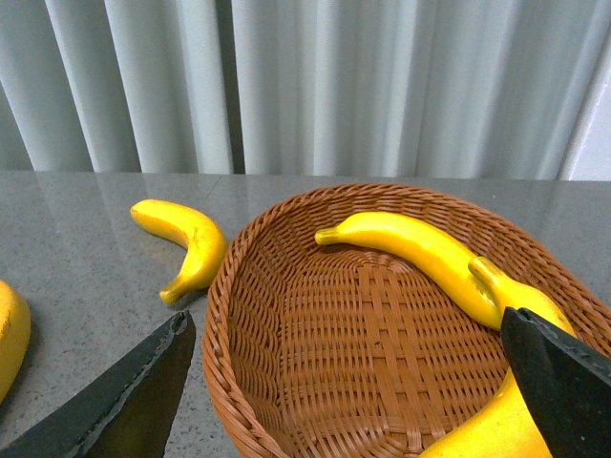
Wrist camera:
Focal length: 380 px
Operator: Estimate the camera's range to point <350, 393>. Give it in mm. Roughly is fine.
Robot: It's roughly 252 millimeters from the lens.
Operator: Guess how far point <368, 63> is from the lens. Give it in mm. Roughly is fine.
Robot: Roughly 570 millimeters from the viewpoint.
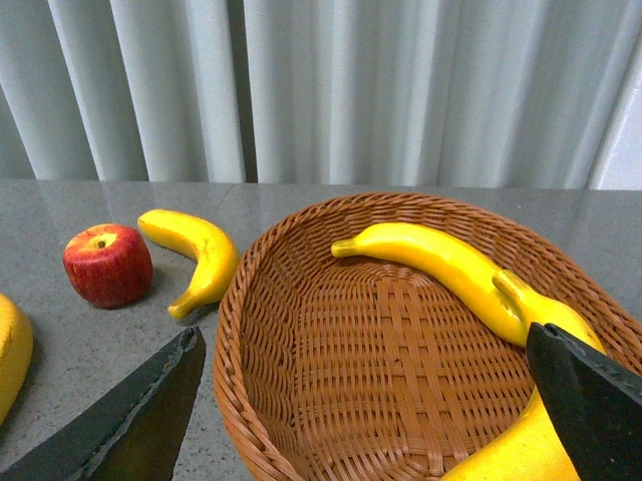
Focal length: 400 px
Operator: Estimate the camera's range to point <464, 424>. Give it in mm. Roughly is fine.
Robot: It's roughly 245 millimeters from the lens.
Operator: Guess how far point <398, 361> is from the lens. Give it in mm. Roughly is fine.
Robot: Roughly 290 millimeters from the viewpoint.
